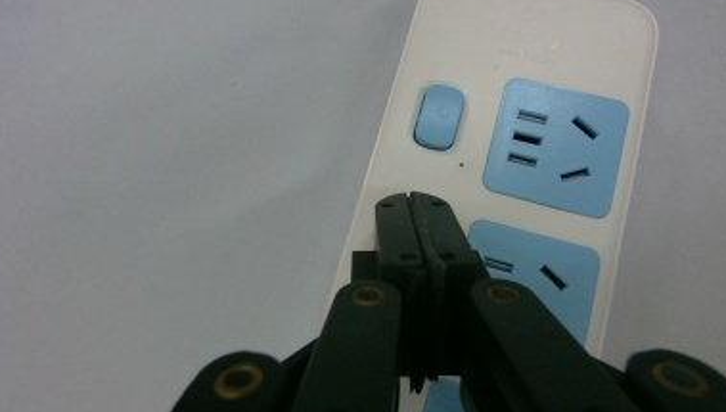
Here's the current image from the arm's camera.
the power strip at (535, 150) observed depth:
0.113 meters
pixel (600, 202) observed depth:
0.108 meters
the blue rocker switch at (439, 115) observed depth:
0.116 meters
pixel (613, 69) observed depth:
0.114 meters
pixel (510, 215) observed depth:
0.110 meters
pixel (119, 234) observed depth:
0.154 meters
